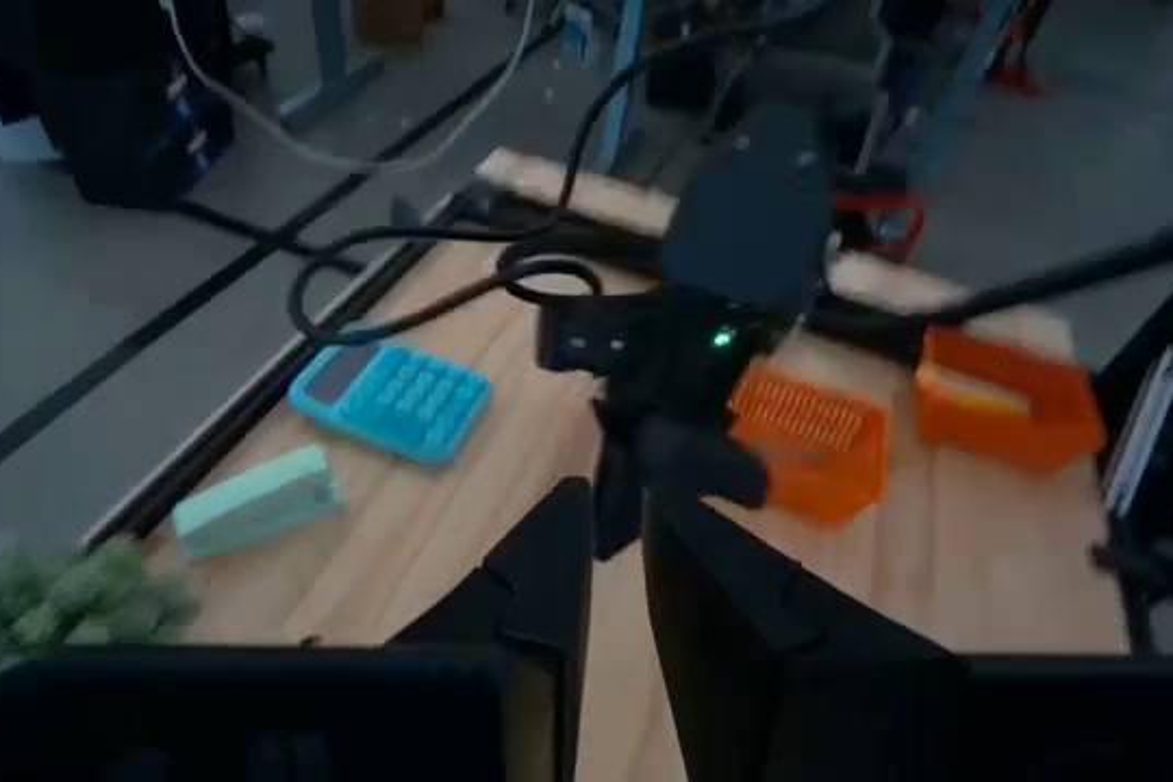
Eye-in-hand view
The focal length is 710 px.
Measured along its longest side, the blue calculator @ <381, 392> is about 158 mm.
